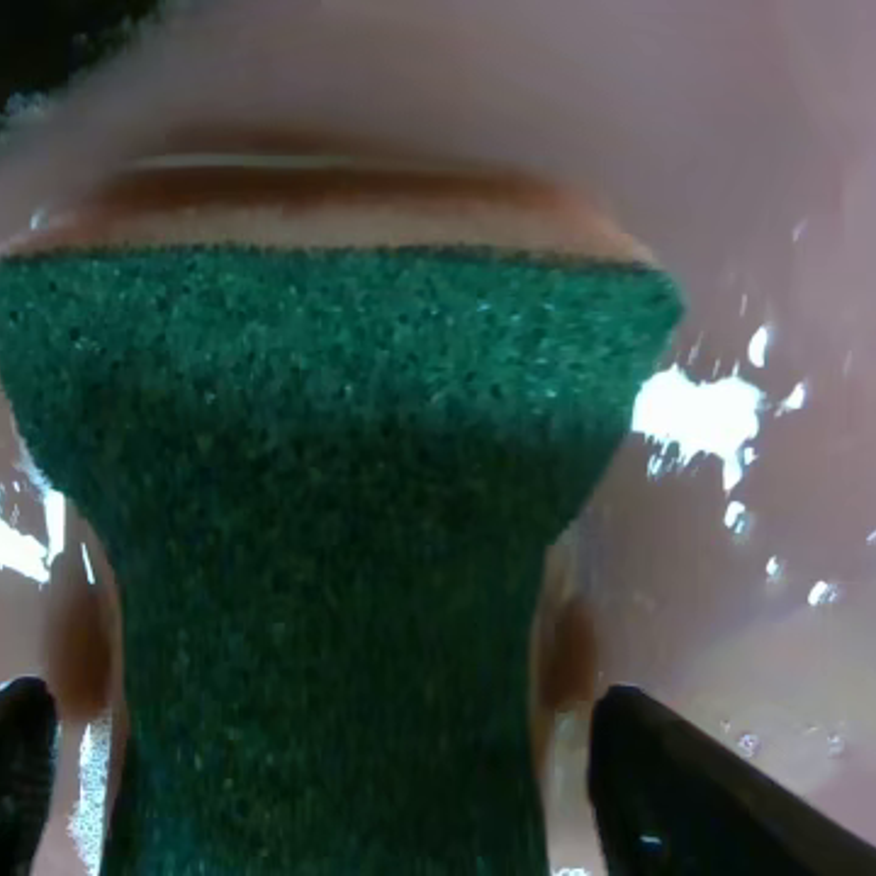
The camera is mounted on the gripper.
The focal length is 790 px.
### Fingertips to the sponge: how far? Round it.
4 cm.

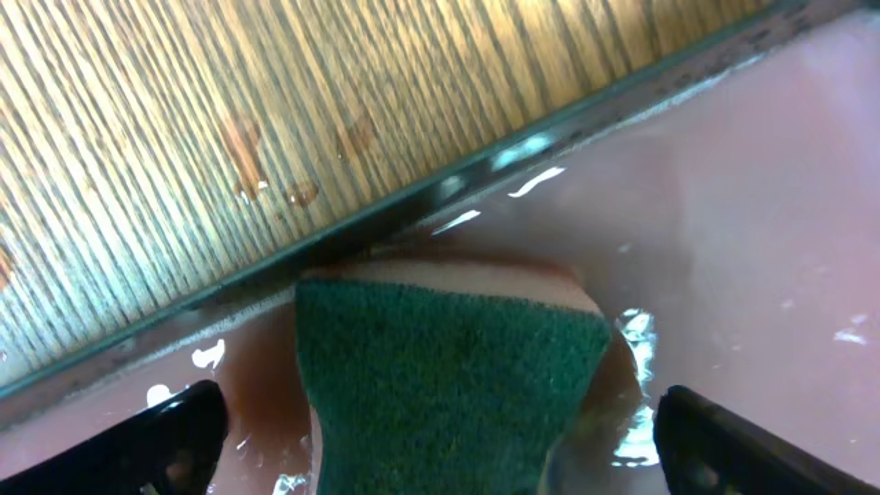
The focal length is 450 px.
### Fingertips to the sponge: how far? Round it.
2 cm.

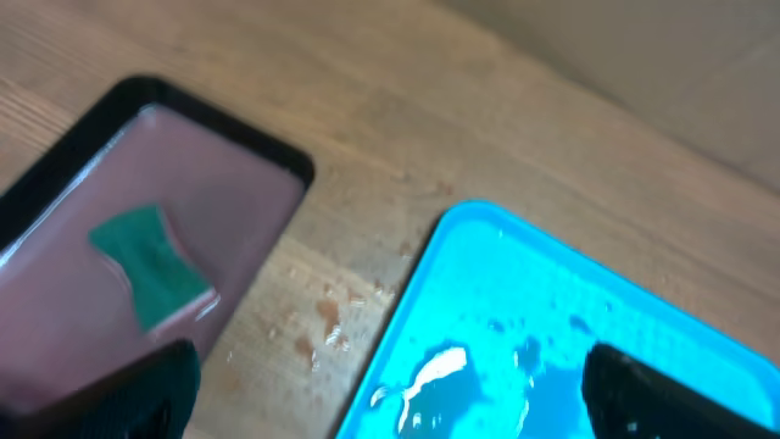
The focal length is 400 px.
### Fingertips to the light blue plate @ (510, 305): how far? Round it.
31 cm.

